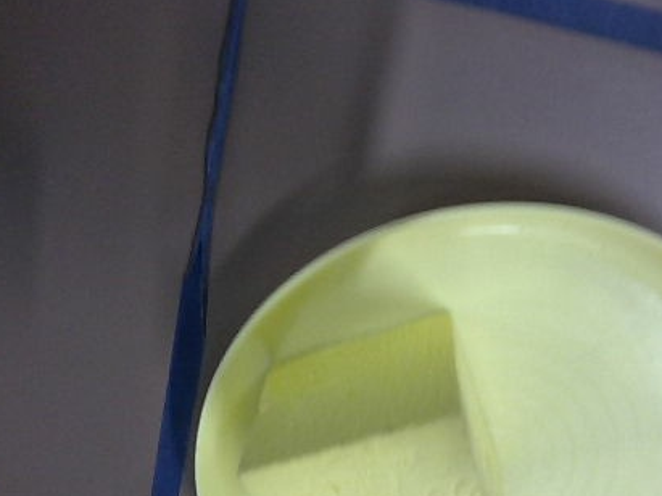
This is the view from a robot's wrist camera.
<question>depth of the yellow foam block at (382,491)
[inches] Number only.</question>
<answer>7.3</answer>
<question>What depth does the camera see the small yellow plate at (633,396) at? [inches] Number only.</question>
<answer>9.1</answer>
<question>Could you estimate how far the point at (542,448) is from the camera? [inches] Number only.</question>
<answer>9.4</answer>
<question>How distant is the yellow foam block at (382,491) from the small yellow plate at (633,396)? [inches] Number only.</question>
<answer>3.7</answer>
